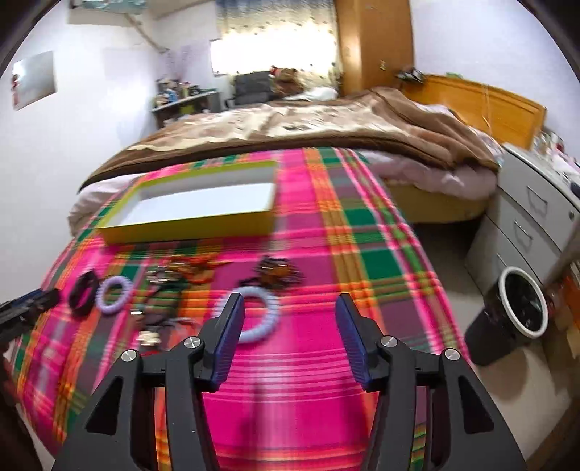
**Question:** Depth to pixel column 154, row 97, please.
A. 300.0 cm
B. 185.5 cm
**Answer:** B. 185.5 cm

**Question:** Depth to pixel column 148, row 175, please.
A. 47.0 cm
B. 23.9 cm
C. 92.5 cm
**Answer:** A. 47.0 cm

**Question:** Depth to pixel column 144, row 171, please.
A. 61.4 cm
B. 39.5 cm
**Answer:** A. 61.4 cm

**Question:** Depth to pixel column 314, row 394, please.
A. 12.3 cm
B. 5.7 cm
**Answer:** A. 12.3 cm

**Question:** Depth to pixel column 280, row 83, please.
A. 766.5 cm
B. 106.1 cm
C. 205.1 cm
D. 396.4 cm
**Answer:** C. 205.1 cm

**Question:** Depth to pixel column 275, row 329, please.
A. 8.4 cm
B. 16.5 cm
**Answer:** B. 16.5 cm

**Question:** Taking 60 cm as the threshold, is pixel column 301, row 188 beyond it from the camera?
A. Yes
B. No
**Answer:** B. No

